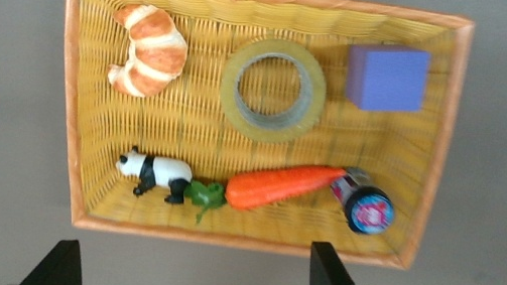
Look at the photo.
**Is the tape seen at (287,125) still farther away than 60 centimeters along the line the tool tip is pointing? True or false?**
False

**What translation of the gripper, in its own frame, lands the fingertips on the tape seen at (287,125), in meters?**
Right: 0.083 meters; up: 0.030 meters; forward: 0.263 meters

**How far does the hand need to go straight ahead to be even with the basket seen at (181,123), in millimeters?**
310 millimeters

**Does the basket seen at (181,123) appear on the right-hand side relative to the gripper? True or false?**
False

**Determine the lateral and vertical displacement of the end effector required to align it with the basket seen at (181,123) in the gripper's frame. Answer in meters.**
Left: 0.036 meters; up: 0.028 meters

